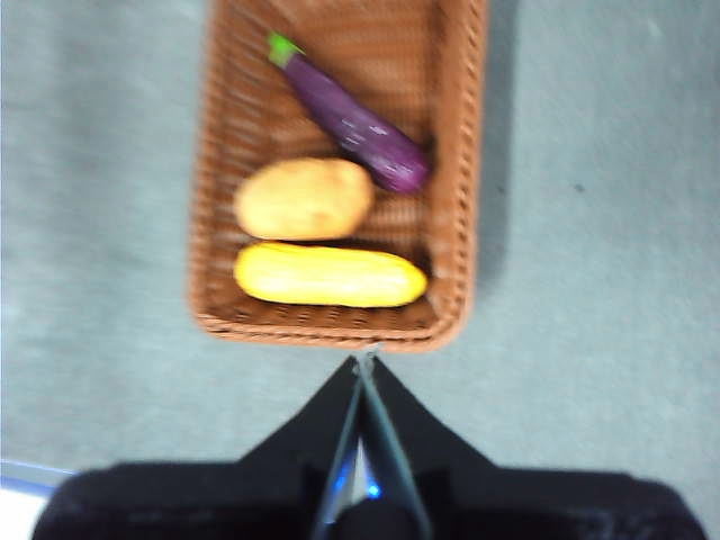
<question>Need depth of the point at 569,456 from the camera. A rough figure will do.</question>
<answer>about 35 cm</answer>
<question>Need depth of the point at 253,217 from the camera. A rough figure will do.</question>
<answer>about 34 cm</answer>
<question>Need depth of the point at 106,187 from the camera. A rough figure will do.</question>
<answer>about 44 cm</answer>
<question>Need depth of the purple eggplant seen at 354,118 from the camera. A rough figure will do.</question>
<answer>about 34 cm</answer>
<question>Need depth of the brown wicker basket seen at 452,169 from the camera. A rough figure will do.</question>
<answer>about 32 cm</answer>
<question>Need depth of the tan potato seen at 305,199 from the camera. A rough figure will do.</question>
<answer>about 33 cm</answer>
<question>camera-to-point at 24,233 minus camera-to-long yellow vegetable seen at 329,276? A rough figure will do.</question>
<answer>about 12 cm</answer>
